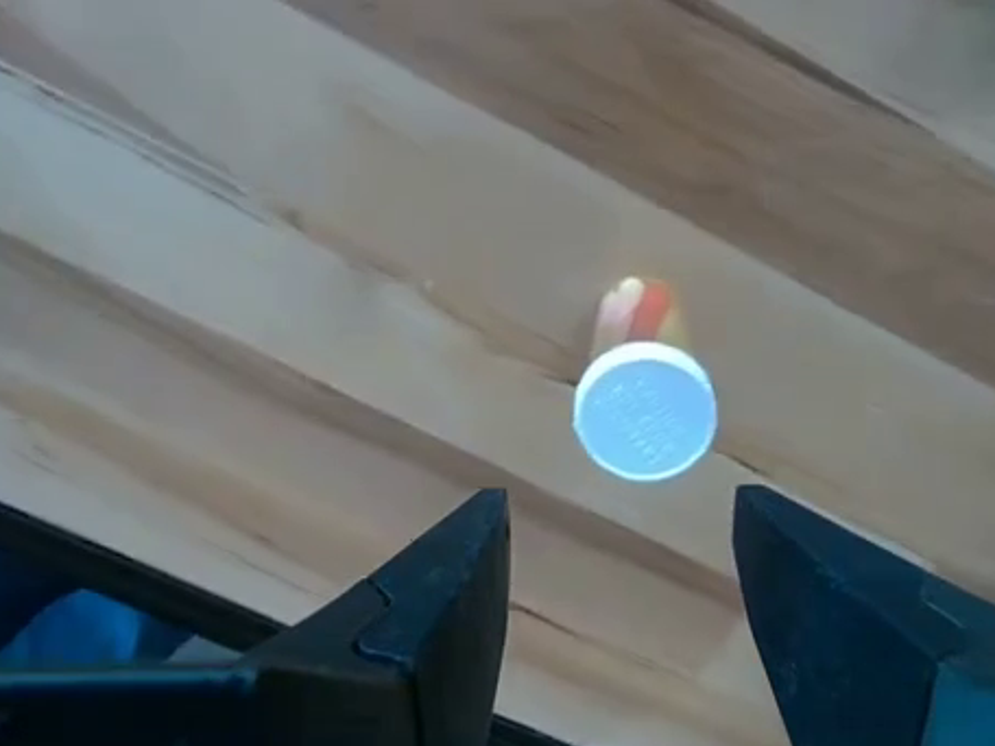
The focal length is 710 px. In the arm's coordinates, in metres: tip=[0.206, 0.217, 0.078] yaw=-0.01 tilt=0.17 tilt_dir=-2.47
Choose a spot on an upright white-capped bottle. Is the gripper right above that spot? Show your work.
Upright white-capped bottle: at (644, 411)
Spot straight below the gripper: (640, 446)
Offset right in the image ≈ 0.000 m
Offset up in the image ≈ 0.007 m
Image right, in the arm's axes = (cos(yaw), sin(yaw)) = (cos(-0.01), sin(-0.01)) = (1.000, -0.010)
Image up, in the arm's axes = (-sin(yaw), cos(yaw)) = (0.010, 1.000)
Move = offset right · image right + offset up · image up = 0.000 · (1.000, -0.010) + 0.007 · (0.010, 1.000) = (0.000, 0.007) m
New position = tip + move = (0.206, 0.217) + (0.000, 0.007) = (0.206, 0.224) m
Length of the move = √(0.000² + 0.007²) = 0.007 m
Lined up (within 0.02 m)? 0.007 < 0.02, so yes
